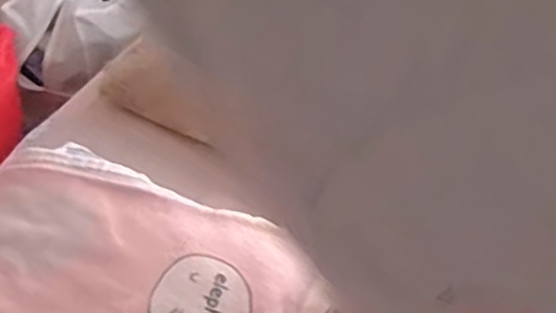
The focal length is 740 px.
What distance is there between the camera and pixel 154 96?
1381 millimetres

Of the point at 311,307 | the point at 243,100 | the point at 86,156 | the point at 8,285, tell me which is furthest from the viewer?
the point at 243,100

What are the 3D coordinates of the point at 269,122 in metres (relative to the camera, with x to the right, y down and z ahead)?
(-0.017, -0.061, 1.340)

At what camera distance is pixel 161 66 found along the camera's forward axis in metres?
1.333

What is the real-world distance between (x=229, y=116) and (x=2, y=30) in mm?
788

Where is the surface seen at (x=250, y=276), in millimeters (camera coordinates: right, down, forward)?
(-39, 166, 1021)

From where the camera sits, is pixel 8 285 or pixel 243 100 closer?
pixel 8 285

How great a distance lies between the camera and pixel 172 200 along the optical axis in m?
1.123

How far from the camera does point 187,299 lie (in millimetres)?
993

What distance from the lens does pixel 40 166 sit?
1.137 m

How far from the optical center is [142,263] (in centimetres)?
102.4

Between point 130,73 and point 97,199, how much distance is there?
0.342 metres

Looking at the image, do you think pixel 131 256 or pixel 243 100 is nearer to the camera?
pixel 131 256

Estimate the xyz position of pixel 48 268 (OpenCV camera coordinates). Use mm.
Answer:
(-325, 158, 1013)

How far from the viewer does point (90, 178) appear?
113.3 cm

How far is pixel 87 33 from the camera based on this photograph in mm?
1929

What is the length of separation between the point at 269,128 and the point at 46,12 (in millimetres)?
925

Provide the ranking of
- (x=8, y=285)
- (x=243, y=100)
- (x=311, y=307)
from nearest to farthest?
(x=8, y=285) < (x=311, y=307) < (x=243, y=100)

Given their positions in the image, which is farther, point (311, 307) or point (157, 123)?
point (157, 123)

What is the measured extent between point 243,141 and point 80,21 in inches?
30.28

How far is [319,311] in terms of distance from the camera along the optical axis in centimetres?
108.9

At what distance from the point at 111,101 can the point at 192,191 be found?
0.240 meters

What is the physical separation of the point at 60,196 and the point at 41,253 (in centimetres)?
10.6
